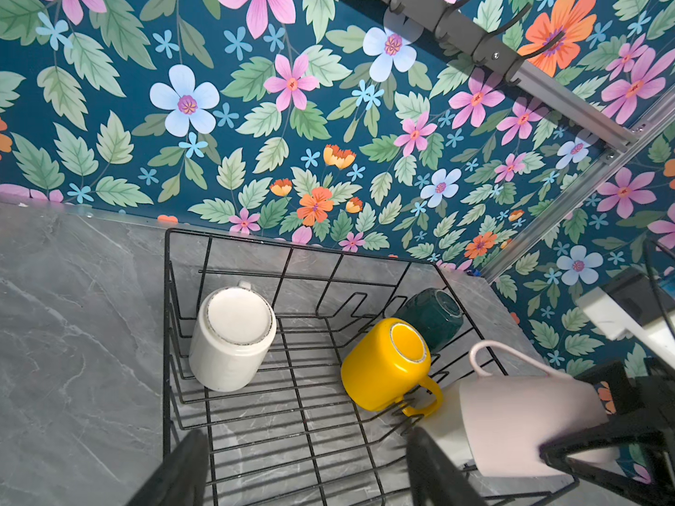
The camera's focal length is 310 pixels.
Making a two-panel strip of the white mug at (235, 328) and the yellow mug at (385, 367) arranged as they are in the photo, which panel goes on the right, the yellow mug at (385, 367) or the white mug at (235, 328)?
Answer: the yellow mug
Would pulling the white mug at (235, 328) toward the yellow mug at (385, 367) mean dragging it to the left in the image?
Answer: no
